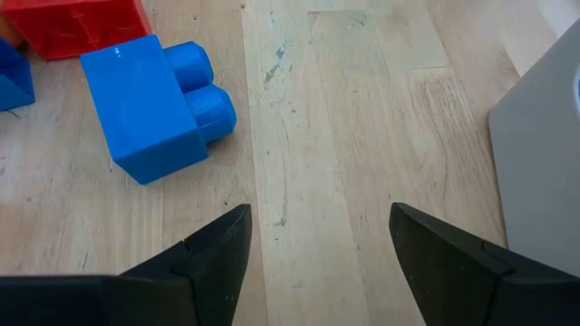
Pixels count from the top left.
1. To tow the grey bin at pixel (x=544, y=144) closer to the centre of the photo, which side of it should the rope be tied to, left or right? Format: JSON
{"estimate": "left"}
2. If the camera pans left, does the blue two-stud block at pixel (x=155, y=103) leave the frame earlier or later than whatever is at the centre right now? Format: JSON
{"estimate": "later"}
3. When the grey bin at pixel (x=544, y=144) is dragged toward the photo's centre, which side of it trails, left or right? Format: JSON
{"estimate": "right"}
